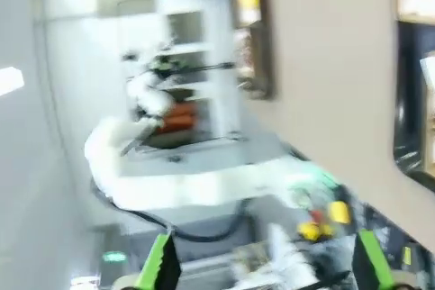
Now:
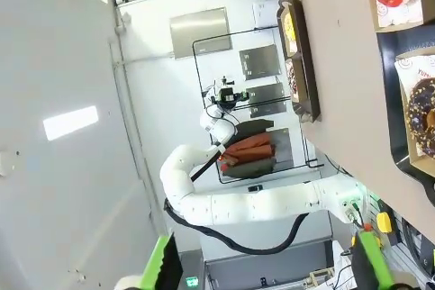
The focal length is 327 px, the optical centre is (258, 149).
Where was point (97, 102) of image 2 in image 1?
[16, 64]
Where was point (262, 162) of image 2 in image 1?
[181, 132]
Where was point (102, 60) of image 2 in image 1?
[23, 19]
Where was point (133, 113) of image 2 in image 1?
[51, 77]
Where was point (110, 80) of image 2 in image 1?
[29, 41]
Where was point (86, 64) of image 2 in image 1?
[6, 23]
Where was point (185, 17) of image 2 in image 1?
out of view
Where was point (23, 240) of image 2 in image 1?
out of view
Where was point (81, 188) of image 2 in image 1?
out of view
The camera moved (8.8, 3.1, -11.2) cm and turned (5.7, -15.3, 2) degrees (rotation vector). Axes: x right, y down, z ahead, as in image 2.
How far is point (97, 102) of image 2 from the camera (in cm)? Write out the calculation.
Same point in image 1: (16, 64)
Lens distortion: too large to triangulate
Depth ≈ 316.5 cm
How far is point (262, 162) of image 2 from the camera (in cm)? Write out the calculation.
Same point in image 1: (181, 132)
Lens distortion: small
Without the rotation = (181, 132) rotated by (-5.7, 15.3, -2) degrees = (270, 166)
Parallax in x = 270 - 262 = 8 px, too small to triangulate
Depth ≈ 427.0 cm
